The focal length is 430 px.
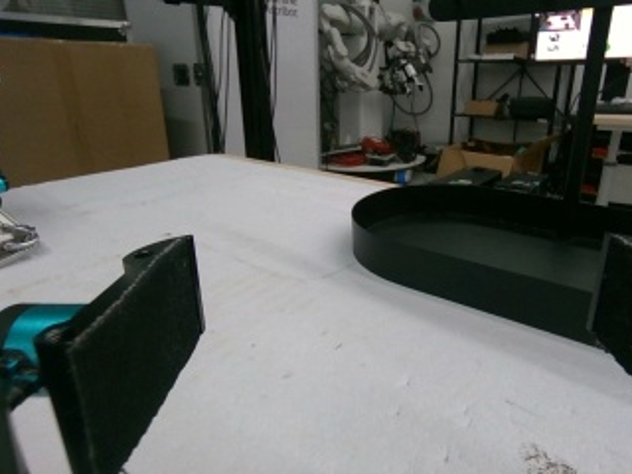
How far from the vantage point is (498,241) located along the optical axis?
1.109 ft

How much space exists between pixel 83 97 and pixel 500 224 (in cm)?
194.9

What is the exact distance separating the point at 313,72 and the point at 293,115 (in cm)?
29.4

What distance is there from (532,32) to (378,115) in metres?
1.860

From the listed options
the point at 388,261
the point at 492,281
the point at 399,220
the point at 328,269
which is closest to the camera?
the point at 492,281

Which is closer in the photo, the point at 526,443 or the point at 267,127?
the point at 526,443

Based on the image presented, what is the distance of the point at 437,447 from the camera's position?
15.9 cm

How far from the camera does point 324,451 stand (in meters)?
0.161

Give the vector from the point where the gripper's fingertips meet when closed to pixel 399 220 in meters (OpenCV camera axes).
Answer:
(0.059, -0.022, 0.276)

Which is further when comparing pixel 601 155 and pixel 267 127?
pixel 601 155

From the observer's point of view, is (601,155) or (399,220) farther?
(601,155)

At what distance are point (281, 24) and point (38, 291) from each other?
7.946 ft

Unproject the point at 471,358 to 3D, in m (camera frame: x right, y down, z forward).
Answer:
(0.077, 0.060, 0.206)

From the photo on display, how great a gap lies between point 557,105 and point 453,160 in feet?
2.877

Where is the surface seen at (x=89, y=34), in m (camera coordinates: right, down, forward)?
(-1.034, -0.931, 2.045)

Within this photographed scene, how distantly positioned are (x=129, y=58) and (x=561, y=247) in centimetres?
206.2

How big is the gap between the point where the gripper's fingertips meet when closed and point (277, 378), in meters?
0.114

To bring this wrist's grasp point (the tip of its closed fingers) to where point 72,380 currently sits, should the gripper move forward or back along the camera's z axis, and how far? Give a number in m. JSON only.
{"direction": "back", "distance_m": 0.055}

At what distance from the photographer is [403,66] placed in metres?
3.039

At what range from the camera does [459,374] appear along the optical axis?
196 millimetres

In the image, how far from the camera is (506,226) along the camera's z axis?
361 millimetres

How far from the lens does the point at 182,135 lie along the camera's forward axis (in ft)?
8.137

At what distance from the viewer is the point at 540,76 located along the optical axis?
281.4 centimetres

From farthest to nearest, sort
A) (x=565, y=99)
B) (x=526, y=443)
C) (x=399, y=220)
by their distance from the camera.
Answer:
(x=565, y=99) > (x=399, y=220) > (x=526, y=443)

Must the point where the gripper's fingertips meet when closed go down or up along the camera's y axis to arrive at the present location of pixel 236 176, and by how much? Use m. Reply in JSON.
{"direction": "up", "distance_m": 0.087}

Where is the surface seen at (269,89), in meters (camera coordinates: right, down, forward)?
(-0.152, -0.493, 1.452)

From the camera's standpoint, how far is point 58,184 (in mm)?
573
